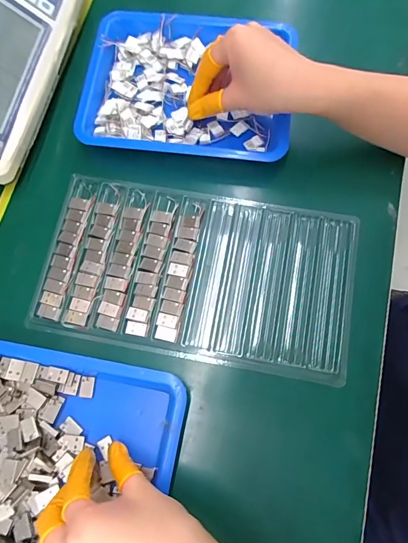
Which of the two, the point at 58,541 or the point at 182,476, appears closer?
the point at 58,541

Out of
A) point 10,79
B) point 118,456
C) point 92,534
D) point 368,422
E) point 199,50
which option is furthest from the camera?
point 199,50

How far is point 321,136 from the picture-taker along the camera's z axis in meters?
0.401

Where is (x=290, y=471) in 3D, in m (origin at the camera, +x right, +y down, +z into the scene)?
(0.077, 0.176, 0.311)

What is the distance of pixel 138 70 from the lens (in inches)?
16.80

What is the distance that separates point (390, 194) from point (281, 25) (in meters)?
0.214

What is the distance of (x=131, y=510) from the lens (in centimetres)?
22.5

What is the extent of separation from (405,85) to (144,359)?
0.334 meters

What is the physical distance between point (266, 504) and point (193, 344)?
15.1cm

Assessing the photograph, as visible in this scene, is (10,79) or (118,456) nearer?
(118,456)

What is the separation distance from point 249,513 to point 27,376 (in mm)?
225

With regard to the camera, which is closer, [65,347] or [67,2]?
[65,347]

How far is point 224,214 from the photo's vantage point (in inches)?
14.55

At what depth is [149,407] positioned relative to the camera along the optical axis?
12.53 inches

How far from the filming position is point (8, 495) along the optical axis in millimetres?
285

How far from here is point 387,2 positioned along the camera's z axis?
471 mm

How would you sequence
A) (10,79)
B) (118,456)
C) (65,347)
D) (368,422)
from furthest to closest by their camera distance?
(10,79) → (65,347) → (368,422) → (118,456)

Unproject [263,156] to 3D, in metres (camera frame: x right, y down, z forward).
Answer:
(0.058, -0.112, 0.365)

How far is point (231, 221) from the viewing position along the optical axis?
1.208ft

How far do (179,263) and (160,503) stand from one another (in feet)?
0.654

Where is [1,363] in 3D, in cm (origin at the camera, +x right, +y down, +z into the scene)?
(-17.5, 8.0, 31.5)

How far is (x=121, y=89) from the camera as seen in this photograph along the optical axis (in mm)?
419

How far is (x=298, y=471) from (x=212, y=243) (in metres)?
0.223
